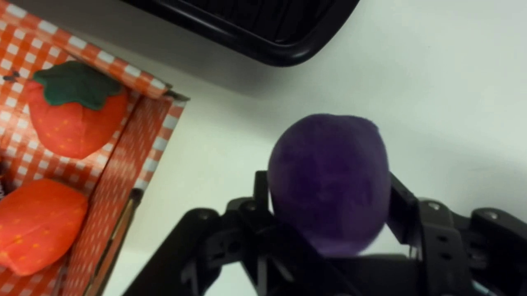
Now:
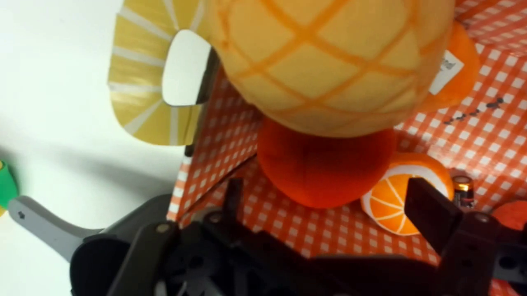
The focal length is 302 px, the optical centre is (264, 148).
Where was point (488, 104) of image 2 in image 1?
[5, 77]
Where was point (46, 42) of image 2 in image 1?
out of view
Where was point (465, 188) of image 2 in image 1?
out of view
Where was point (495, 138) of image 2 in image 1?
[22, 111]
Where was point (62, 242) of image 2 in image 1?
out of view
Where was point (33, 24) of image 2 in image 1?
out of view
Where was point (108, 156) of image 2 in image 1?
out of view
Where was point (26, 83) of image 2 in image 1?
out of view
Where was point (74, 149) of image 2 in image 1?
out of view
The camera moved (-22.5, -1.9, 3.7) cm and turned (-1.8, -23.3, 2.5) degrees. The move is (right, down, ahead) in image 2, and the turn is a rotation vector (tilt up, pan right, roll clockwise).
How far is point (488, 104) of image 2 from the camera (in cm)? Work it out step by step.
In image 1: (5, 77)
Lens distortion: small
Without the rotation = (5, 77) rotated by (1.8, 23.3, -2.5) degrees = (167, 89)
Disparity in x = 167 - 488 = -321 px
Pixels from centre = 167 - 264 = -97 px
Depth = (focal length * move right - pixels from centre * move ahead) / disparity = (302 * (-22.5) - (-97) * 3.7) / (-321) = (-6795 - (-358.9)) / (-321) = -6436.1 / (-321) = 20.1 cm
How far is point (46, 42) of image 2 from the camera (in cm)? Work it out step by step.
In image 1: out of view, so can't triangulate
Depth ~ 25.8 cm
